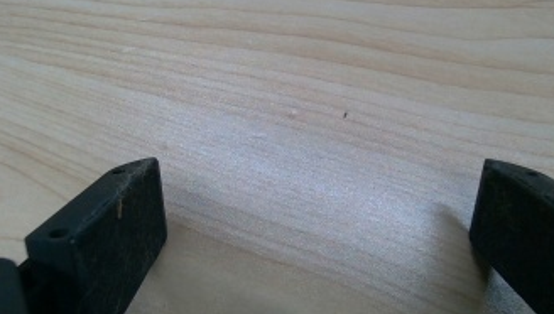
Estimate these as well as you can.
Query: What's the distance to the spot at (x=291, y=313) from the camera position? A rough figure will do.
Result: 0.09m
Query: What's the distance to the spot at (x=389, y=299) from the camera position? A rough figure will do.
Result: 0.09m
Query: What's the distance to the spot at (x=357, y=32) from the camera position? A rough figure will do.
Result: 0.13m
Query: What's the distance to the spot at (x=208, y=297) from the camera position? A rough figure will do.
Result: 0.09m
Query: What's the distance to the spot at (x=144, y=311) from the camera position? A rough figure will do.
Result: 0.09m
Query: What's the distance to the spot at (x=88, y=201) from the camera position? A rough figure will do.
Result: 0.07m
